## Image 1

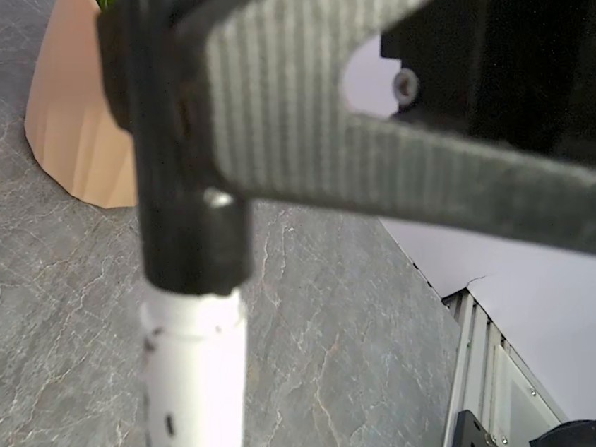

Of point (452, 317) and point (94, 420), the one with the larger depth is point (452, 317).
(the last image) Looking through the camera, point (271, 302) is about 40.9 cm away.
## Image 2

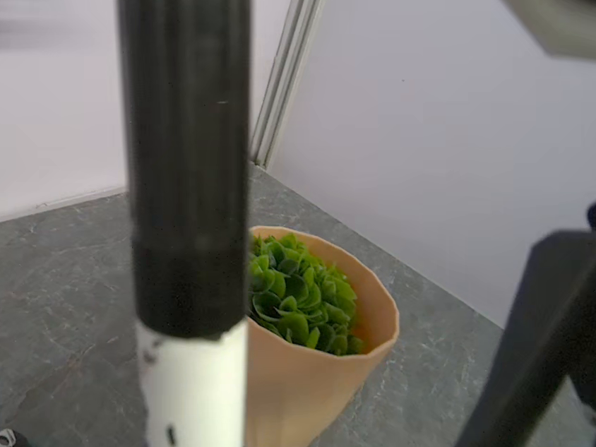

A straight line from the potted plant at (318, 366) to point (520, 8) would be 24.9 cm long.
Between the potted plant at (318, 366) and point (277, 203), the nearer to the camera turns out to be the potted plant at (318, 366).
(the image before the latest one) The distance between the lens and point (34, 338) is 23.7 cm.
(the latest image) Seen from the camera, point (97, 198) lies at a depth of 57.6 cm.
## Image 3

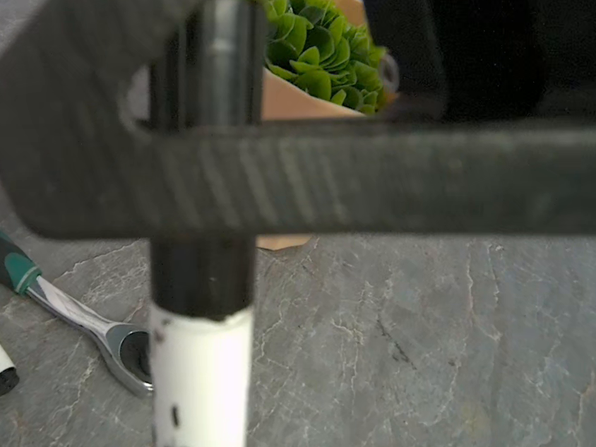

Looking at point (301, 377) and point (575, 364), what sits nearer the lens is point (301, 377).
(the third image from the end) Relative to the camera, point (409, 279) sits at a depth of 62.8 cm.
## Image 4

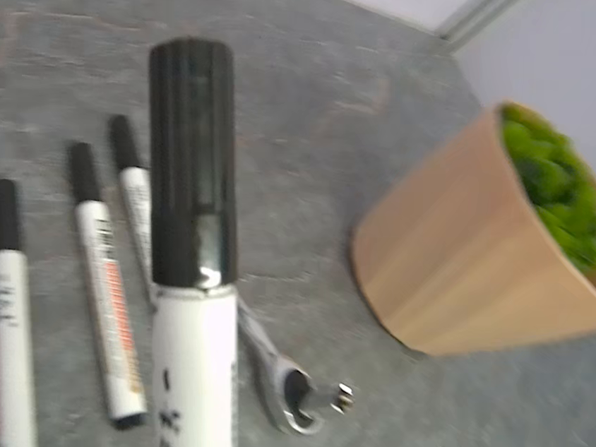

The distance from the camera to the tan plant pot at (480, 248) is 29.0 cm.
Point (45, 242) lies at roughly 21.0 cm from the camera.
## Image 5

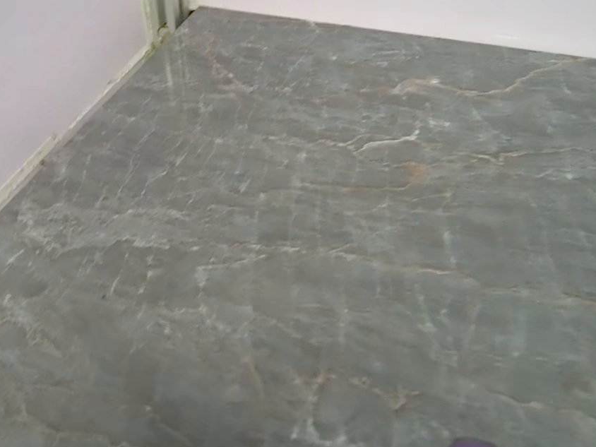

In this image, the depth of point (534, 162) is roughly 31.3 cm.
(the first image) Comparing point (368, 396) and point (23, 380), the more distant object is point (368, 396).
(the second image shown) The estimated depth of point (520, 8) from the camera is 8.9 cm.
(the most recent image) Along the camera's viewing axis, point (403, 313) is 23.5 cm out.
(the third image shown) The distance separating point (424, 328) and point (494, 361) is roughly 5.1 cm.
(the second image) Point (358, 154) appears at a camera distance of 78.0 cm.
